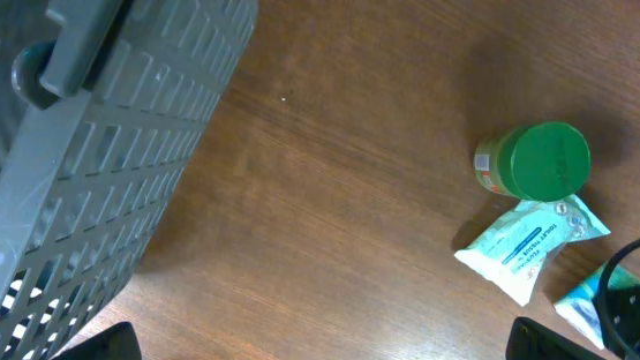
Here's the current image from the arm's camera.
hand lateral shift for the grey slatted basket at pixel [83, 150] (cm; positive means left)	+10.9
fingers to the grey slatted basket at pixel [83, 150] forward along the gripper's pointing direction (cm)	9.0
Cam view up-or-down from the gripper's centerline for the grey slatted basket at pixel [83, 150]	up
